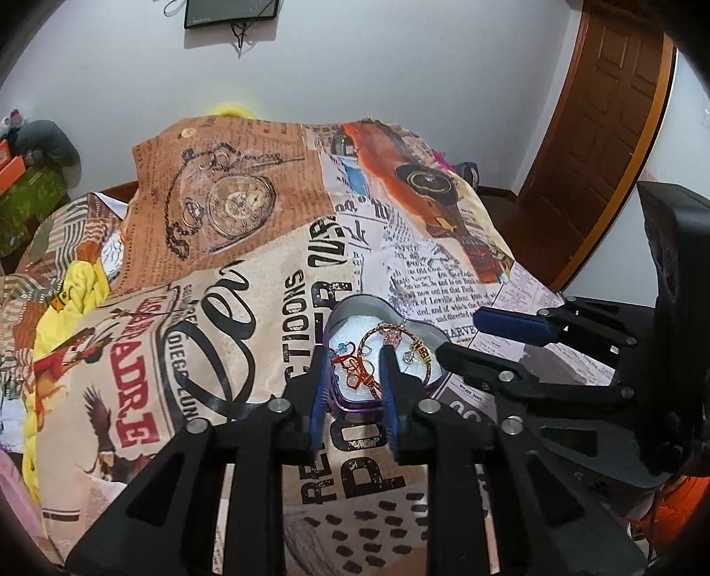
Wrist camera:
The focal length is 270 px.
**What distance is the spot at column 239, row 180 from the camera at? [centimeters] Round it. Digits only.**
45

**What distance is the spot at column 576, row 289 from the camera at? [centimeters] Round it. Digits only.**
98

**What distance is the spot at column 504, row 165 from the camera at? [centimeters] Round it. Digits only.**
174

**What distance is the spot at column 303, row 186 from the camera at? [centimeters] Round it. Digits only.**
44

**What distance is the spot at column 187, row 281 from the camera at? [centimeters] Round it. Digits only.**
34

